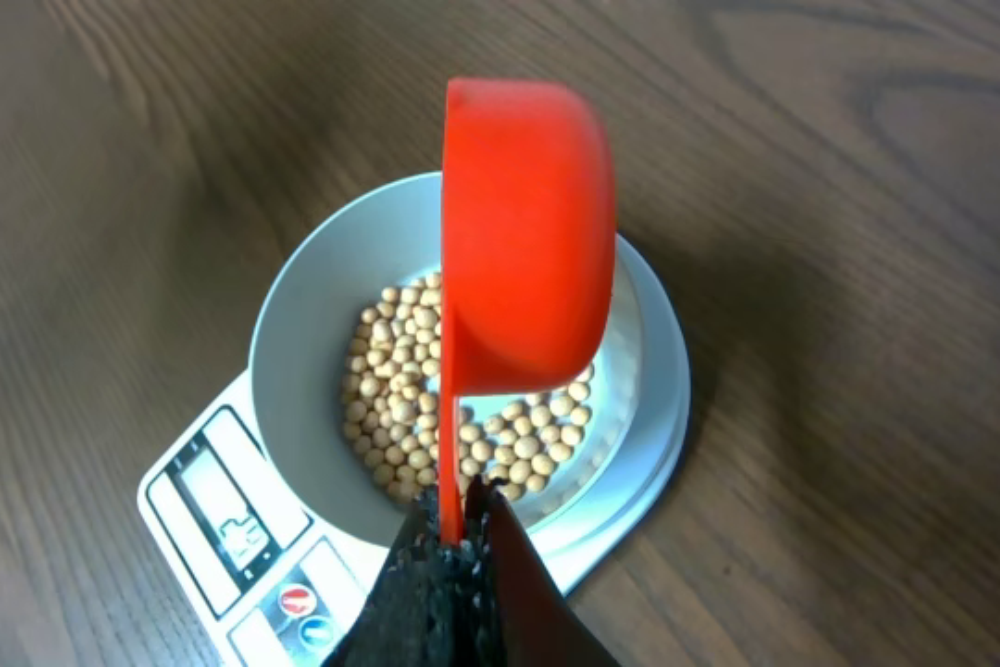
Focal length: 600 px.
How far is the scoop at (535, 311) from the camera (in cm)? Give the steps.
Physical size: about 3.1 cm
Edge pixels: (441, 310), (608, 313)
Size in pixels = sqrt((608 - 441)^2 + (313 - 310)^2) = 167 px
Depth = focal length * physical size / size in pixels = 600 * 3.1 / 167 = 11.1 cm
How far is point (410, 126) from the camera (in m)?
0.32
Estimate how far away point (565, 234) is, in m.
0.10
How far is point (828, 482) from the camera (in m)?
0.21
